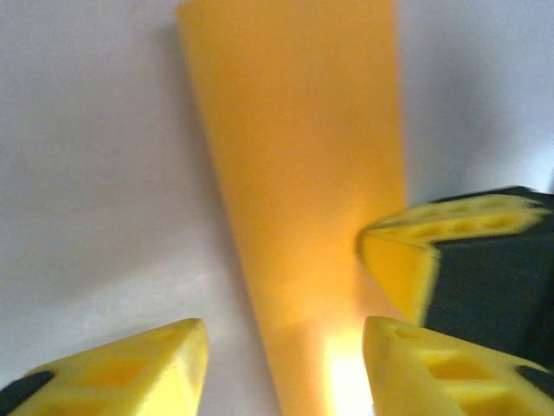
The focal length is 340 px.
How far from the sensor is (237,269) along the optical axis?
0.130m

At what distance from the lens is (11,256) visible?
0.095 meters

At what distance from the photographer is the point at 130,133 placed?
100mm

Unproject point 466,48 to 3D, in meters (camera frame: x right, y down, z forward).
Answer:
(0.086, -0.072, 0.153)

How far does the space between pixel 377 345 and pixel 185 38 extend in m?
0.100

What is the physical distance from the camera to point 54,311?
0.104 meters

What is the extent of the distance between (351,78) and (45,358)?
0.143 m

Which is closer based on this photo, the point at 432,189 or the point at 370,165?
the point at 370,165

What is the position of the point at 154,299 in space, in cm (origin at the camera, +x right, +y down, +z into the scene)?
(-4.3, 3.2, 11.8)

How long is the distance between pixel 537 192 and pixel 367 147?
0.074m

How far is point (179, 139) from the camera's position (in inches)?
4.22

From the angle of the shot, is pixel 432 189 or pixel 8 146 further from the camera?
pixel 432 189

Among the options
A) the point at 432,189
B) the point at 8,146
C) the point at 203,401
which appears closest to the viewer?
the point at 8,146

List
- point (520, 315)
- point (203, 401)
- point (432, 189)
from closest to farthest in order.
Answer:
point (520, 315), point (203, 401), point (432, 189)

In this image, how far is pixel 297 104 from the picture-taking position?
0.122 m

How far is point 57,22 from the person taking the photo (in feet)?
0.282

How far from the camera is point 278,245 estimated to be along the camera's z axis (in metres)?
0.135

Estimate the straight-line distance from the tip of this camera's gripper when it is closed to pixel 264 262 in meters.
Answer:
0.043

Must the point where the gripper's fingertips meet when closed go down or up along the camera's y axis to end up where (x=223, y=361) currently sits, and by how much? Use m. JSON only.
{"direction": "down", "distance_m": 0.028}

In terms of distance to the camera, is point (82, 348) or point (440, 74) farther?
point (440, 74)

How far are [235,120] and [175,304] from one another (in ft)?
0.223

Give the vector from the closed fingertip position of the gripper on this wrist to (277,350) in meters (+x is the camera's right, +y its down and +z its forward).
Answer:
(-0.002, 0.028, 0.056)

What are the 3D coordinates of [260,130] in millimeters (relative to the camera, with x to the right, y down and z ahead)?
(-6, -27, 119)

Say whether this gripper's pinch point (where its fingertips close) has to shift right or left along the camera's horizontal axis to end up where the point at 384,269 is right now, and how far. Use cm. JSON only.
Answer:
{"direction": "right", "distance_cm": 4.2}

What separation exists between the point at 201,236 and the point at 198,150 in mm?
30

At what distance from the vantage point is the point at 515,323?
11.2cm

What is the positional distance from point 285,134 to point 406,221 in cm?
6.6
